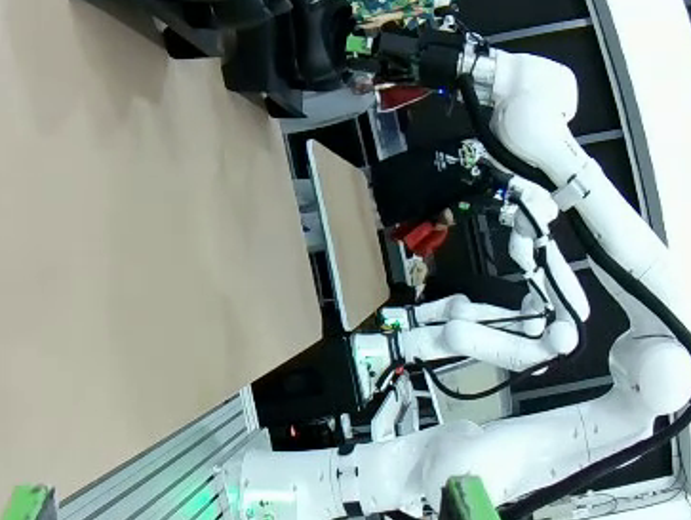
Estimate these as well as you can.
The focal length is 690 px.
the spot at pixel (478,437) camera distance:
97.4 centimetres.
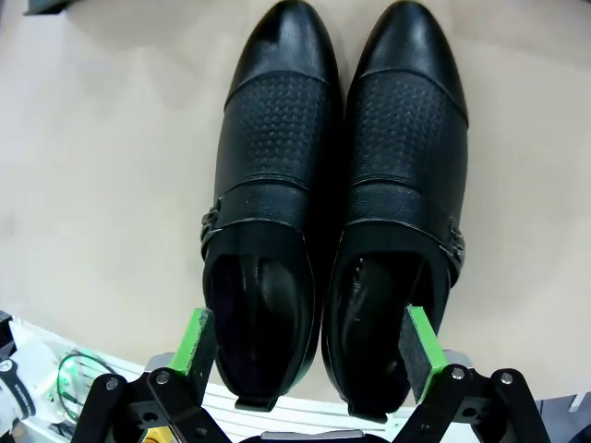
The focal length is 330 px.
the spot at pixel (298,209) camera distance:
16.4 centimetres.
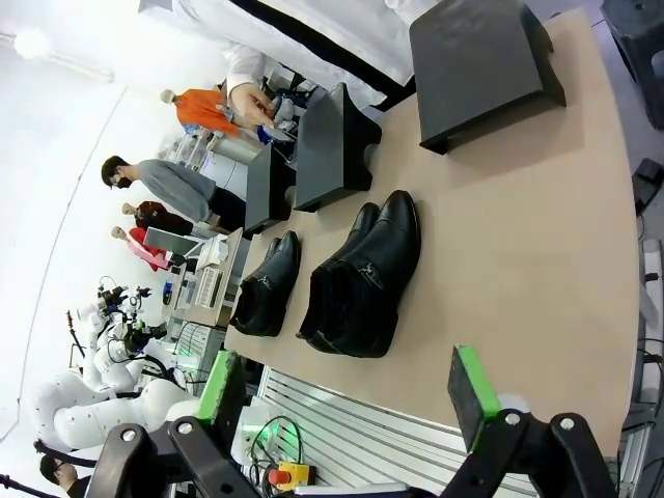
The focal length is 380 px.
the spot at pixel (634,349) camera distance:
25.8 centimetres.
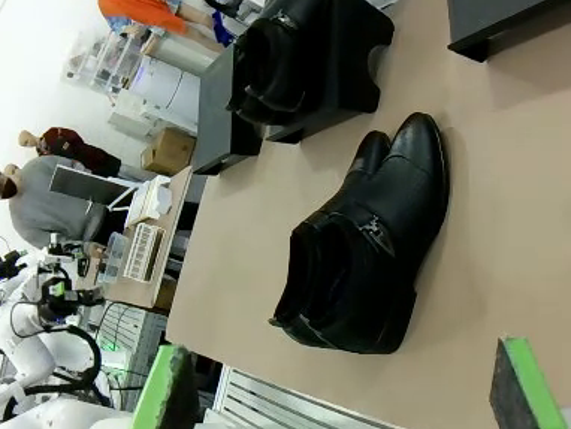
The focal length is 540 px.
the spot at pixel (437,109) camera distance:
61.9 centimetres.
